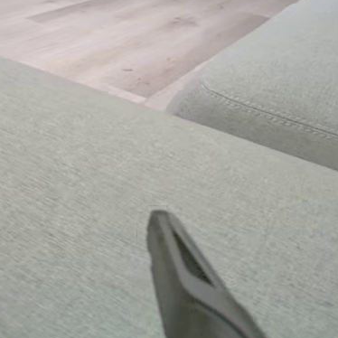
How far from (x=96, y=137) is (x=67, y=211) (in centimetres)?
8.5

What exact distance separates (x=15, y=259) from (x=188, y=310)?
114mm

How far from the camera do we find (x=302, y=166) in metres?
0.328

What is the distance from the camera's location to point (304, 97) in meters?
0.508

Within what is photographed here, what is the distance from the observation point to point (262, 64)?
1.825ft

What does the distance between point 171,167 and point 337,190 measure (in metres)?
0.102

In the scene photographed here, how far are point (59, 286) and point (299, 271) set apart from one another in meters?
0.106

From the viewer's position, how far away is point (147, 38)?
5.731ft

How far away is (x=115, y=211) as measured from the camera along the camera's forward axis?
8.57 inches

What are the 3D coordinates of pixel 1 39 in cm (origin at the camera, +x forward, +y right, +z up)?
(150.1, -58.1, 46.2)

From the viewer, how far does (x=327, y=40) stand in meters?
0.640

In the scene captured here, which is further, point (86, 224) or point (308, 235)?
point (308, 235)

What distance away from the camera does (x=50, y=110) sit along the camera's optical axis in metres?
0.307

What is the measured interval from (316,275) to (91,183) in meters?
0.112

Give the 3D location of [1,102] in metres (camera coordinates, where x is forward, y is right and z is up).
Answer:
(0.303, -0.118, 0.048)

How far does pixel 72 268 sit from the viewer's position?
180 millimetres

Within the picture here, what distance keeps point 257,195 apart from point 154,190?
5.8cm

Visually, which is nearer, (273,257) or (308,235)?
(273,257)

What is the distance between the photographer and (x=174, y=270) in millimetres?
91

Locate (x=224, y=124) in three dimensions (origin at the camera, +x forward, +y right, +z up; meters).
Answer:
(0.509, 0.056, 0.047)
